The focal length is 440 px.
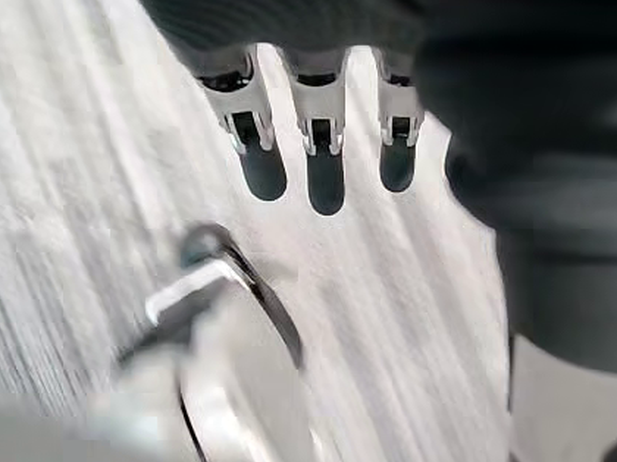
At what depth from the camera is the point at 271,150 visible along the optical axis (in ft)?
0.534

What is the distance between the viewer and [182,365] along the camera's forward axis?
6.06 inches

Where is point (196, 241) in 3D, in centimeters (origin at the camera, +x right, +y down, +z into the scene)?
(-12.3, 1.2, 51.1)

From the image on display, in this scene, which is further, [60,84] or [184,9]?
[60,84]

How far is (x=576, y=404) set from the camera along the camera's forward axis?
5.9 cm

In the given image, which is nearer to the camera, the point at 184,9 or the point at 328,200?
the point at 184,9

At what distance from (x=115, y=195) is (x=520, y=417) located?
0.514 m

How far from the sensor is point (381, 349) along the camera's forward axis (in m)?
0.509

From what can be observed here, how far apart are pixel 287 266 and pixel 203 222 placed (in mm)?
105

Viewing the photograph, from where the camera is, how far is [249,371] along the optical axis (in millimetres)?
178

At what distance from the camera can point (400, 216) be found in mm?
536

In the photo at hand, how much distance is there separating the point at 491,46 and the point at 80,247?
20.78 inches

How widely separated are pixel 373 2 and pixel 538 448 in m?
0.072

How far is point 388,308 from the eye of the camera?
51.7 cm

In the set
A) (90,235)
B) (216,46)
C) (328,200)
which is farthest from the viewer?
(90,235)

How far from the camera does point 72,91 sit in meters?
0.529

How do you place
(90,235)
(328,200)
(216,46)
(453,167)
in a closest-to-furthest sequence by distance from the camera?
(453,167)
(216,46)
(328,200)
(90,235)

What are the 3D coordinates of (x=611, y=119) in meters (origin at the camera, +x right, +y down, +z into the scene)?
(0.032, -0.012, 0.044)

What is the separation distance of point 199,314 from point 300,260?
0.265 meters

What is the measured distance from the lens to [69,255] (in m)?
0.505

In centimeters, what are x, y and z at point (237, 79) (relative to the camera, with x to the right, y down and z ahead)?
(-1.8, -4.0, 12.5)

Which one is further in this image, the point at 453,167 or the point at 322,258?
the point at 322,258

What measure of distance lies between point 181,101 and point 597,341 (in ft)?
1.764
